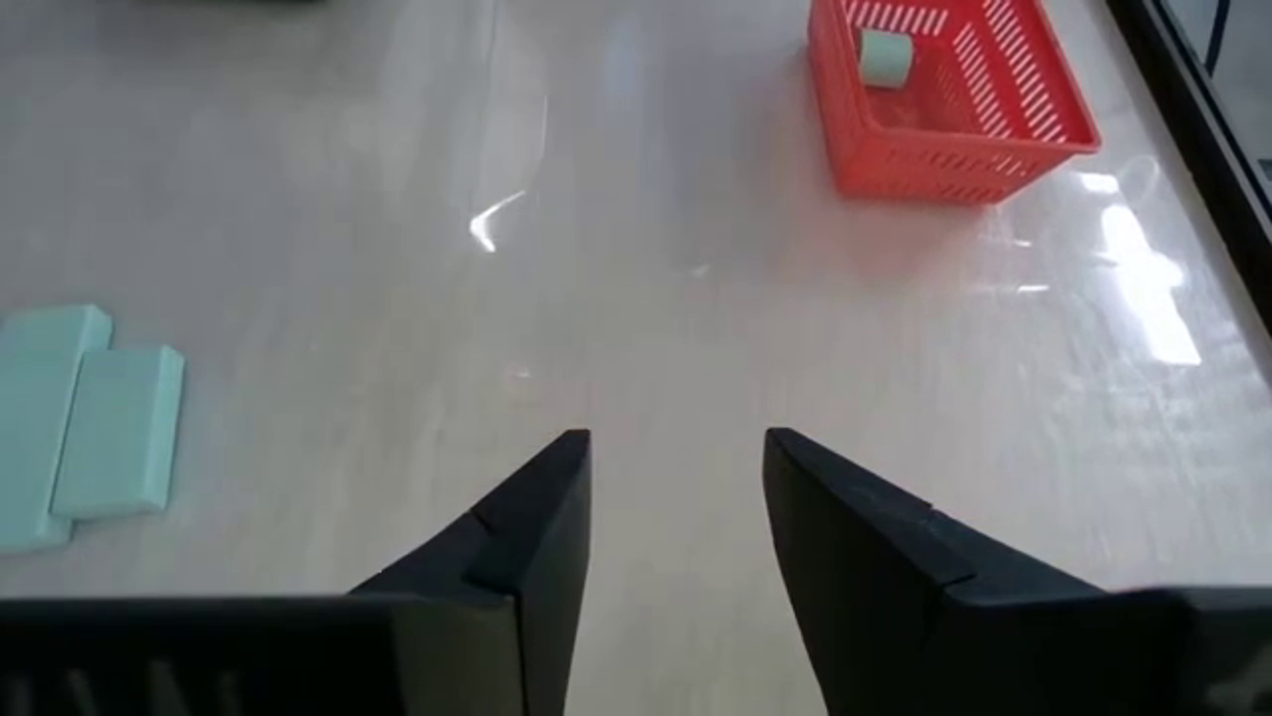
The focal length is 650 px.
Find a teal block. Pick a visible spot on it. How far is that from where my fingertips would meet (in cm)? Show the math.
Where the fingertips would meet: pixel (694, 463), depth ≈ 10.9 cm
Teal block: pixel (122, 434), depth ≈ 22.6 cm
Ahead = object depth - fingertip depth = 22.6 - 10.9 = 11.7 cm
Right of the fingertips ≈ -19.1 cm
Down from the fingertips ≈ 1.1 cm
Straight-line distance = sqrt(ahead^2 + right^2 + down^2) = sqrt(11.7^2 + (-19.1)^2 + 1.1^2) = 22.4 cm
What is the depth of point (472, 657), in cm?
4.8
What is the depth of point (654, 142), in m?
0.334
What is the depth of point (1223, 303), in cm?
32.4
